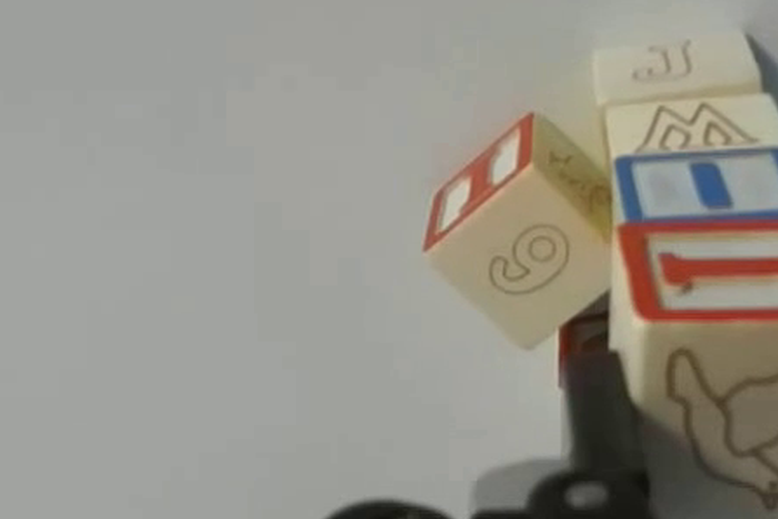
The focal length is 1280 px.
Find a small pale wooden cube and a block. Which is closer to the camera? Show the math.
Small pale wooden cube: pixel (702, 65), depth ~ 23.8 cm
Block: pixel (749, 326), depth ~ 15.2 cm
Depths: 15.2 < 23.8
Closer: block
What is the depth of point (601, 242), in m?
0.244
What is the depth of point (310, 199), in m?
0.274
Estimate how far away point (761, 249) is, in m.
0.169
